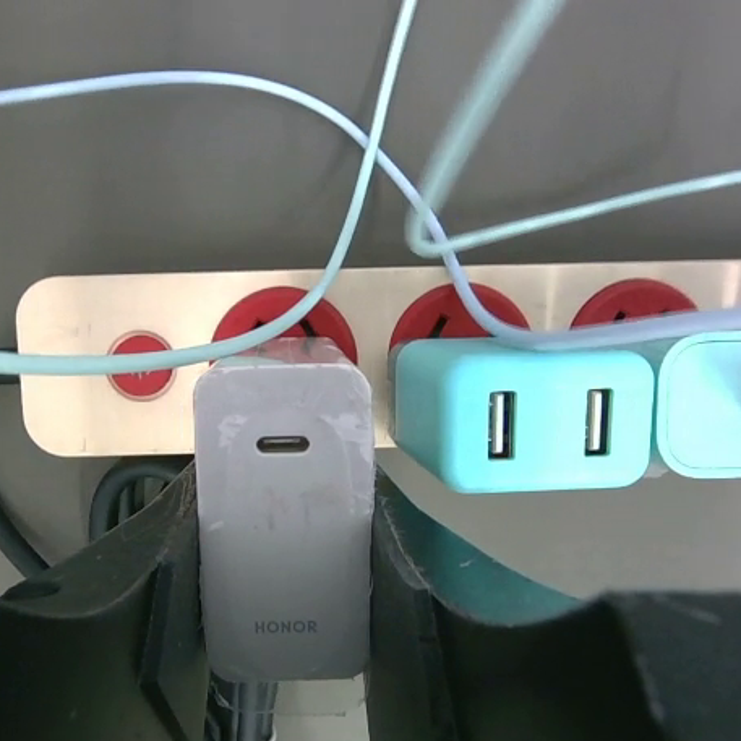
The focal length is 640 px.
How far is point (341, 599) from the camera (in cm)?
10.7
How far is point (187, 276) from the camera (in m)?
0.154
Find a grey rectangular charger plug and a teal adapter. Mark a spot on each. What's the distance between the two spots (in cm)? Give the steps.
Grey rectangular charger plug: at (282, 409), depth ≈ 10.3 cm
Teal adapter: at (495, 417), depth ≈ 11.3 cm
Difference in the image plane ≈ 3.8 cm
Depth difference = 11.3 − 10.3 = 1.0 cm
Distance = √(difference in the image plane² + depth difference²) = √(3.8² + 1.0²) = 3.9 cm
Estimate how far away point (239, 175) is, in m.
0.179
